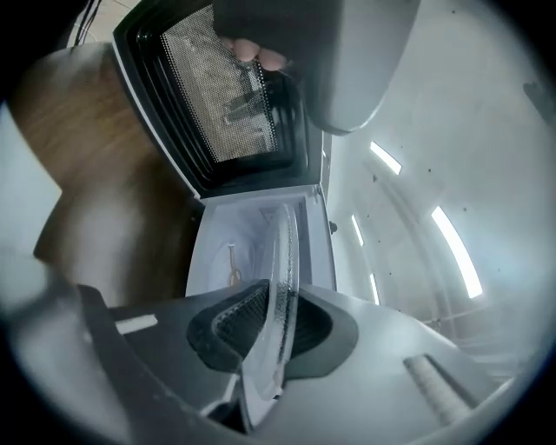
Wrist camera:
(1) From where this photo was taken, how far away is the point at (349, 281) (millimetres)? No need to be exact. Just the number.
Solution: 3950
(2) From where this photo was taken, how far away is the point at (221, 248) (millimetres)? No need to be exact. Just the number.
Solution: 264
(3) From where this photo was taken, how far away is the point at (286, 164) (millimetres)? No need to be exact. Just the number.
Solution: 193
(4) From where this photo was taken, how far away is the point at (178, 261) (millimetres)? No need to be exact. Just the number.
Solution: 193
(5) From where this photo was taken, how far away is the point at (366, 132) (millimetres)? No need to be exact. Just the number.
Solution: 2979
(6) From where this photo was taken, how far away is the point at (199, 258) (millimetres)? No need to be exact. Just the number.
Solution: 208
